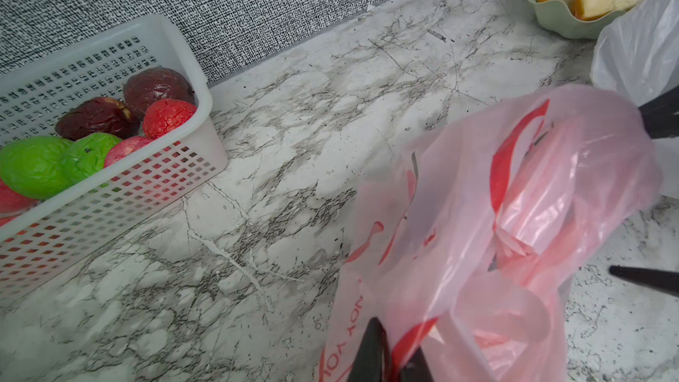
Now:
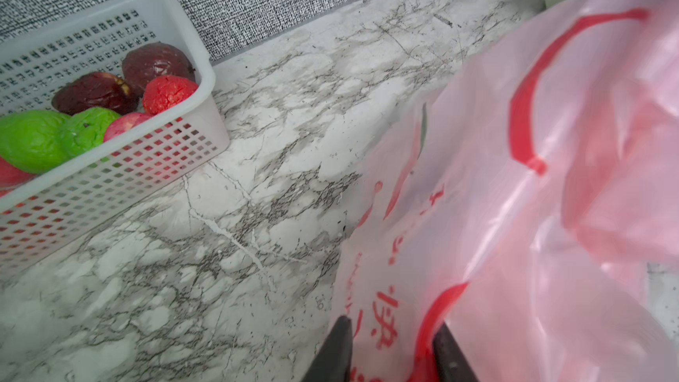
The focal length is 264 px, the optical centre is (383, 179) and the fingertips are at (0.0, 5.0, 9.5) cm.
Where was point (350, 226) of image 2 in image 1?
[347, 244]
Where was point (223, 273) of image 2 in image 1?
[221, 294]
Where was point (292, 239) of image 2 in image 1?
[290, 258]
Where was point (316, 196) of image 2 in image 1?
[313, 214]
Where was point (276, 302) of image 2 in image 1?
[273, 323]
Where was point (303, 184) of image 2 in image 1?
[300, 202]
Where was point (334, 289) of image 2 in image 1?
[332, 310]
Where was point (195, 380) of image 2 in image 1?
out of view
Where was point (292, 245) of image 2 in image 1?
[290, 264]
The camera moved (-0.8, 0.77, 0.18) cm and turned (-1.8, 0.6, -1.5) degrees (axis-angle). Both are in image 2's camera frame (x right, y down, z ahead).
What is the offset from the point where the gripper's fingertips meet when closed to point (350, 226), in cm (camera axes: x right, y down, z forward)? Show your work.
Same point in image 1: (347, 244)
Lens distortion: small
Corrected for the turn = (347, 244) rotated by (1.8, -0.6, 1.5) degrees = (343, 234)
Shift in y = 234 - 226 = 8 px, too small to triangulate
Estimated depth: about 29.6 cm
Right of the camera: about -3.7 cm
Down from the camera: about 5.0 cm
Offset = (right, down, depth) - fingertips = (-3.7, 5.0, 29.6) - (0.0, 5.0, 9.5) = (-3.7, 0.0, 20.1) cm
If I closed now, would that point be between the fingertips? no
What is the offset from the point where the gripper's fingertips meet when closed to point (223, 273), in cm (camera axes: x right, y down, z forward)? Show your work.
Same point in image 1: (221, 294)
Lens distortion: small
Corrected for the turn = (221, 294) rotated by (1.8, -0.6, 1.5) degrees = (216, 281)
Shift in y = 281 - 273 = 8 px, too small to triangulate
Estimated depth: about 28.4 cm
Right of the camera: about -17.3 cm
Down from the camera: about 9.5 cm
Offset = (right, down, depth) - fingertips = (-17.3, 9.5, 28.4) - (0.0, 5.0, 9.5) = (-17.3, 4.5, 18.9) cm
If I closed now, would that point be between the fingertips? no
